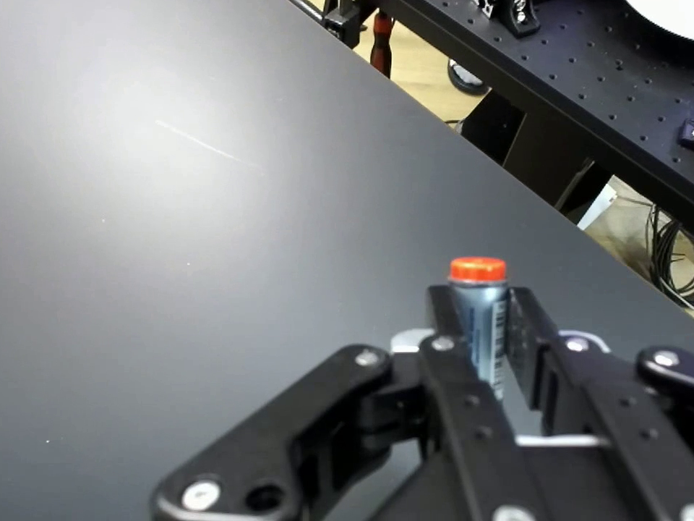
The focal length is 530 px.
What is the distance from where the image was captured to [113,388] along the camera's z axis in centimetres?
33.1

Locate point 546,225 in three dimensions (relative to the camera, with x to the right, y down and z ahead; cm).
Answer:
(15.1, -2.7, 39.3)

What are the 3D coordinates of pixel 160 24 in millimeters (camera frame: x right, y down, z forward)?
(-163, -206, 481)

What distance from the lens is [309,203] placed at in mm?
397

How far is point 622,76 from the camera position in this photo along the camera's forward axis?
44.3 cm

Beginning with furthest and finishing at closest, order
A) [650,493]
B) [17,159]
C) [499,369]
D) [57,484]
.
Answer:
[17,159] > [57,484] > [499,369] > [650,493]

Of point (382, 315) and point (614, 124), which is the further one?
point (614, 124)

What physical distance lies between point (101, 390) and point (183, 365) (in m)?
0.05

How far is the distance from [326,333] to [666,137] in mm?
317

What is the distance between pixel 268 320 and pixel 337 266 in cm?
6.0

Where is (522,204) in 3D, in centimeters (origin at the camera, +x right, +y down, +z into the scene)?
(13.5, -4.3, 40.1)

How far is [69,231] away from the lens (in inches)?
15.04

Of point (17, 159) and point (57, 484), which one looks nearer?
point (57, 484)

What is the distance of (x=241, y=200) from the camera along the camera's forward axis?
0.40 metres

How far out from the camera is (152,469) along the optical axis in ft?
1.01

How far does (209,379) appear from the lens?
334 millimetres

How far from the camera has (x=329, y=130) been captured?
0.43 metres

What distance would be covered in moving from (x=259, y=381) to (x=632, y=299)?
26.4cm

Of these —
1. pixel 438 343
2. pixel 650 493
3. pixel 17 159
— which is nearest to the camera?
pixel 650 493

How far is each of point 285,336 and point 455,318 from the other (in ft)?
0.72

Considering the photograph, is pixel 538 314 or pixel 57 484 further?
pixel 57 484

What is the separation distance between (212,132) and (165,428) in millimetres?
226

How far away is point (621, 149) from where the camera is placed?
0.42m
